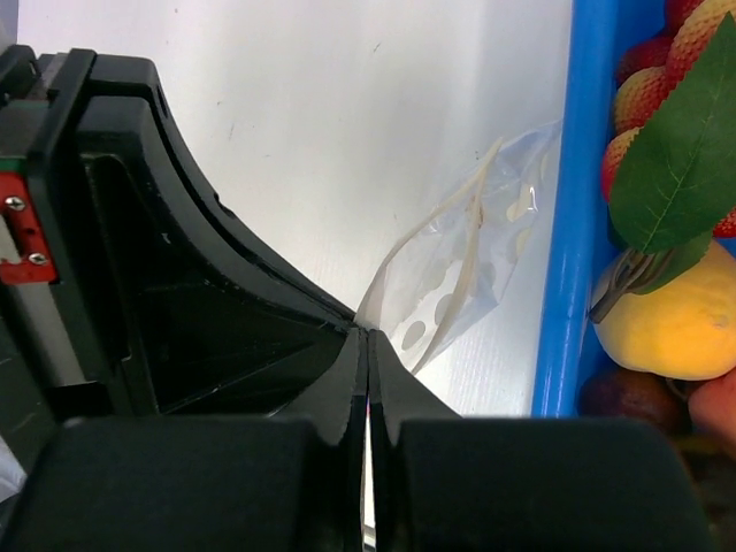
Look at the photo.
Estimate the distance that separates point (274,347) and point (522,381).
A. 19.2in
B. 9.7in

B

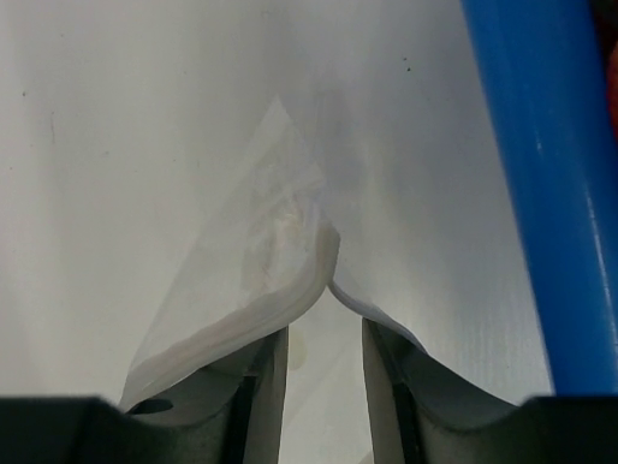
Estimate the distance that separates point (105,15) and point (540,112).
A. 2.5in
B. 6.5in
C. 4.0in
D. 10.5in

D

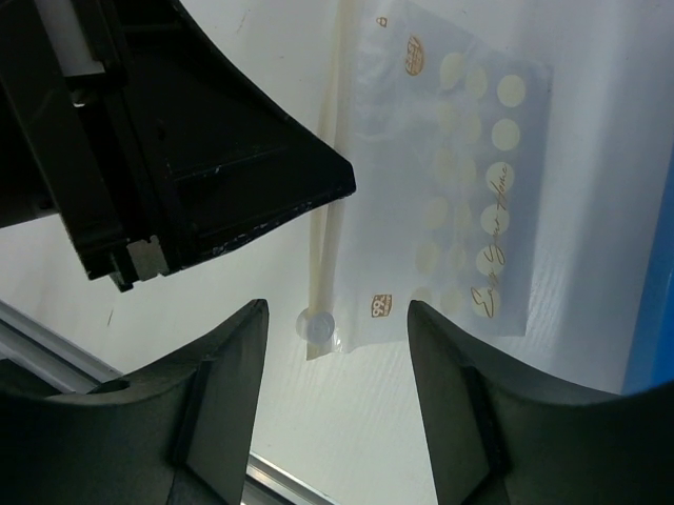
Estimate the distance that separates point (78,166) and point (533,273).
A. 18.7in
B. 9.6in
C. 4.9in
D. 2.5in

B

